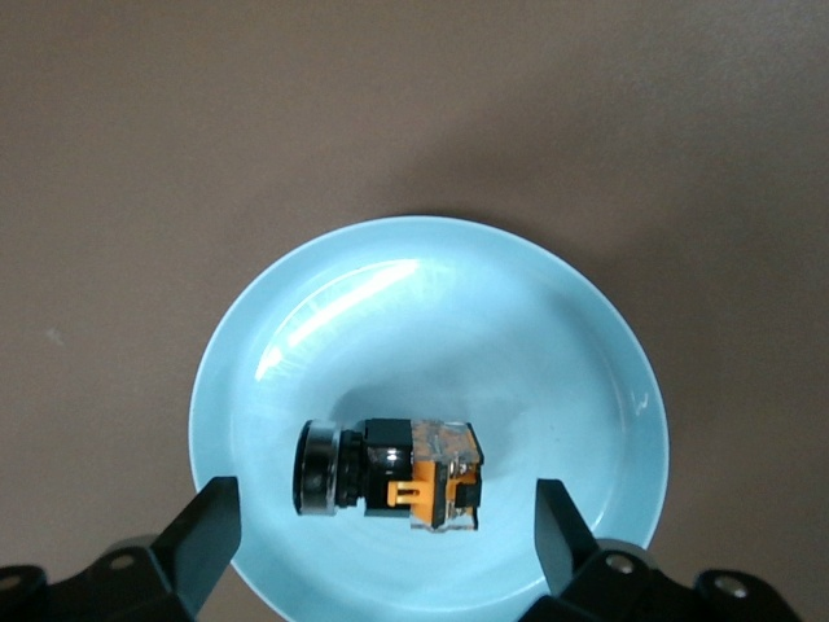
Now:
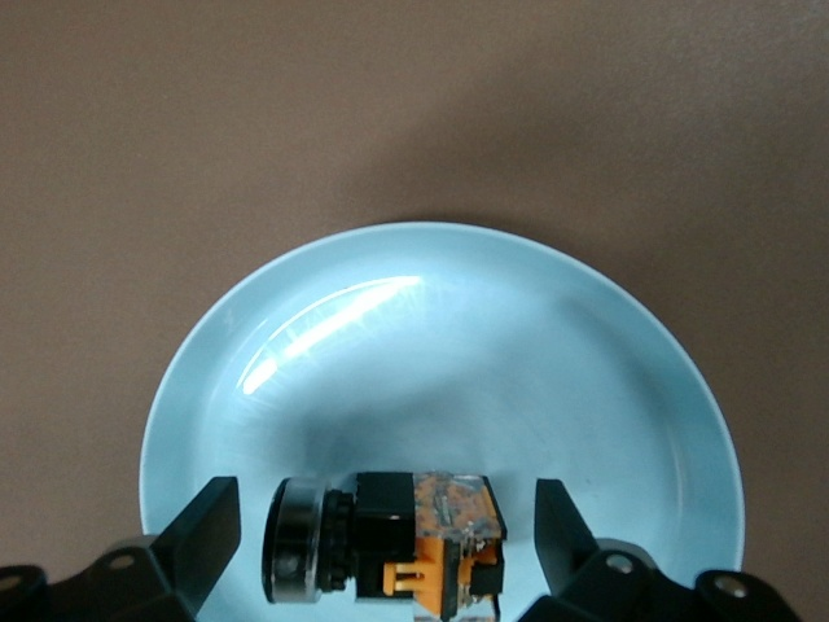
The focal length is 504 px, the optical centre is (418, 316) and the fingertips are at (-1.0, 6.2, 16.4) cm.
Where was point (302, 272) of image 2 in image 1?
[323, 256]
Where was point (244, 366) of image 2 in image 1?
[272, 333]
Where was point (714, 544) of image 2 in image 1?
[645, 492]
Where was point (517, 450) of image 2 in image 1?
[497, 405]
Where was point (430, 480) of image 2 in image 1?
[425, 425]
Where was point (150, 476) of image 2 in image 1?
[197, 424]
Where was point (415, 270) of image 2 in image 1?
[416, 255]
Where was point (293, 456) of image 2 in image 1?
[313, 407]
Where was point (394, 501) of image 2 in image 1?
[396, 438]
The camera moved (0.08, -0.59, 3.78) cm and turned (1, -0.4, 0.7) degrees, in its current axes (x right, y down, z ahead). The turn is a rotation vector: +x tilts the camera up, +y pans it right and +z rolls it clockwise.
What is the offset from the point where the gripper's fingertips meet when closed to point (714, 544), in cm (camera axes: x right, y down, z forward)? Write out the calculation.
Same point in image 1: (645, 492)
Lens distortion: small
With the camera's turn undone = (645, 492) rotated by (-1, 0.4, -0.7) degrees = (653, 500)
Parallax in x = 653 - 714 = -61 px
Pixels from centre = 653 - 418 = 235 px
Depth = (focal length × move right - pixels from centre × move ahead) / parallax = (504 × 0.08 - 235 × 3.78) / (-61) = (40.32 - 888.3) / (-61) = -847.98 / (-61) = 13.9 cm
Right of the camera ≈ 8.3 cm
Down from the camera ≈ 6.4 cm
From the fingertips = (right, down, depth) - fingertips = (8.3, 6.4, 13.9) - (-1.0, 6.2, 16.4) = (9.3, 0.2, -2.5) cm
Between the fingers? no
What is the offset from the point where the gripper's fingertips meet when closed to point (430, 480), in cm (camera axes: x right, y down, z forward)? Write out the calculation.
Same point in image 1: (425, 425)
Lens distortion: small
With the camera's turn undone = (425, 425) rotated by (-1, 0.4, -0.7) degrees = (430, 434)
Parallax in y = 434 - 480 = -46 px
Pixels from centre = 434 - 316 = 118 px
Depth = (focal length × move down - pixels from centre × move ahead) / parallax = (504 × (-0.59) - 118 × 3.78) / (-46) = (-297.36 - 446.04) / (-46) = -743.4 / (-46) = 16.2 cm
Right of the camera = (x - centre x) × depth / focal length = (430 - 418) × 16.2 / 504 = 0.4 cm
Down from the camera = (y - centre y) × depth / focal length = (480 - 316) × 16.2 / 504 = 5.3 cm
From the fingertips = (right, down, depth) - fingertips = (0.4, 5.3, 16.2) - (-1.0, 6.2, 16.4) = (1.4, -0.9, -0.2) cm
Between the fingers? yes
